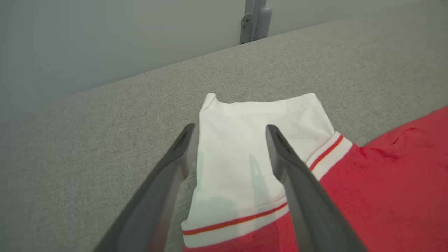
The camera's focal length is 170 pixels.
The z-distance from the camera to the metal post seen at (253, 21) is 52.9 cm.
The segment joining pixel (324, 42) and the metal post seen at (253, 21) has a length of 33.8 cm.
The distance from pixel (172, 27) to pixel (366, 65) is 43.3 cm.
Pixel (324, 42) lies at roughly 25.6 cm from the camera.
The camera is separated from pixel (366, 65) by 22.2 cm.
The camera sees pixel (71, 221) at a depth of 13.9 cm.
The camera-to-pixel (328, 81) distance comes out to 20.8 cm.
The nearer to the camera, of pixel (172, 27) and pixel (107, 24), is pixel (107, 24).
